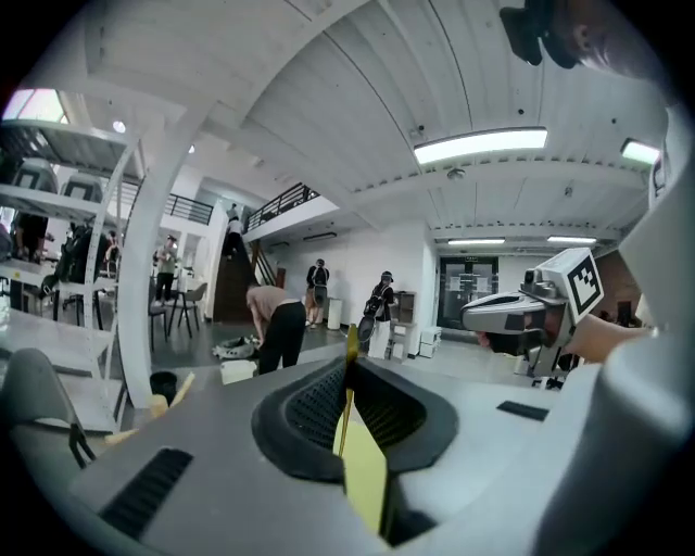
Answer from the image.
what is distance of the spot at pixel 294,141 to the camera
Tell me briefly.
Looks like 161 cm.
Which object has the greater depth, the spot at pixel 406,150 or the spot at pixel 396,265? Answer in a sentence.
I'd go with the spot at pixel 396,265.
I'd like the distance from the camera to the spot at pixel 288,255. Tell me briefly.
Somewhere near 552 cm.
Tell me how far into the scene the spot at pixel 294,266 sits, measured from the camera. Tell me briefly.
Estimated at 522 cm.
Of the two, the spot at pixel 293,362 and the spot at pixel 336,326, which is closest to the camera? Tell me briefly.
the spot at pixel 293,362
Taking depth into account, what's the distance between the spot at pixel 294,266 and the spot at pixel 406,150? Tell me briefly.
approx 452 cm
